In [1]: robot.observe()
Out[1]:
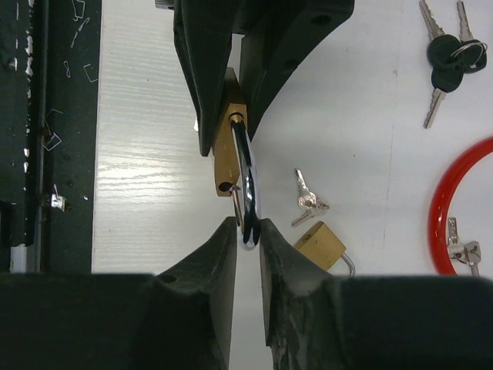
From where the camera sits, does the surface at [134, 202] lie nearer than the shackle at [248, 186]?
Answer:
no
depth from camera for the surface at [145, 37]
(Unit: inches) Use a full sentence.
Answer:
The z-distance from the camera to the surface at [145, 37] is 8.7 inches.
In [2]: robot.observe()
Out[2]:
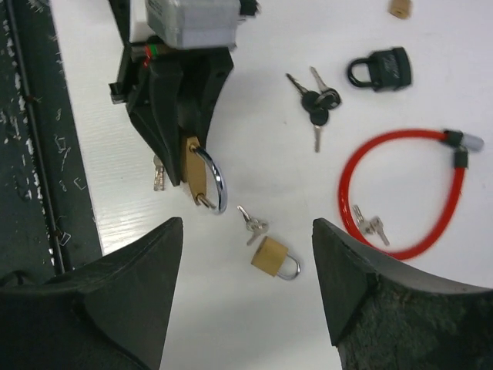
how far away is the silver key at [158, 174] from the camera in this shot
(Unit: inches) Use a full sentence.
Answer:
The distance between the lens and the silver key at [158, 174] is 13.1 inches.
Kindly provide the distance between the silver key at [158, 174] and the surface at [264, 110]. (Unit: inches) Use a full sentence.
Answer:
distance from the silver key at [158, 174] to the surface at [264, 110] is roughly 5.9 inches
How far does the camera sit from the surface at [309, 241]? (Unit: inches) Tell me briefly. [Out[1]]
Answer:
The scene depth at the surface at [309, 241] is 9.3 inches.
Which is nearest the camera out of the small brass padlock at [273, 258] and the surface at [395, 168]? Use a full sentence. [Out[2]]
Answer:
In the comparison between the small brass padlock at [273, 258] and the surface at [395, 168], the closer to the camera is the small brass padlock at [273, 258].
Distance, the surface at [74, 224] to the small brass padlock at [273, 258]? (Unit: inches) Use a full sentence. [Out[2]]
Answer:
As the crow flies, the surface at [74, 224] to the small brass padlock at [273, 258] is 8.7 inches.
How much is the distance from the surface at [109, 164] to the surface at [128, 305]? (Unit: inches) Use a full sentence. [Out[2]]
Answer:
The surface at [128, 305] lies at a distance from the surface at [109, 164] of about 10.8 inches.
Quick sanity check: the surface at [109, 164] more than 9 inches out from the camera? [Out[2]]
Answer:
yes
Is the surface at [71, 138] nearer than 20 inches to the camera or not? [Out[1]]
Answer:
yes
